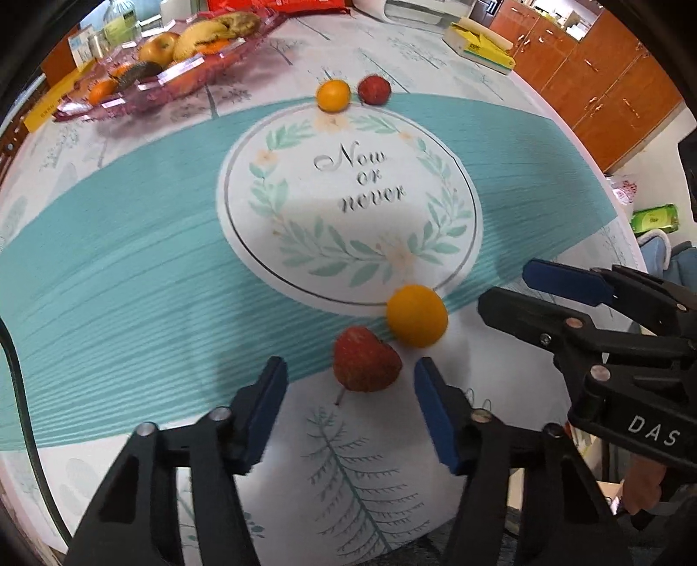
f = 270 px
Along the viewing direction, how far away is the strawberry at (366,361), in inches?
Approximately 4.7 inches.
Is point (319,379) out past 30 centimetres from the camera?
No.
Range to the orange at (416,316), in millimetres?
Approximately 129 millimetres.
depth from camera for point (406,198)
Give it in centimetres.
Approximately 18.3 centimetres.
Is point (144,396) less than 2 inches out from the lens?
No.
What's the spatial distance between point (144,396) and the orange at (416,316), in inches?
Approximately 6.4 inches.
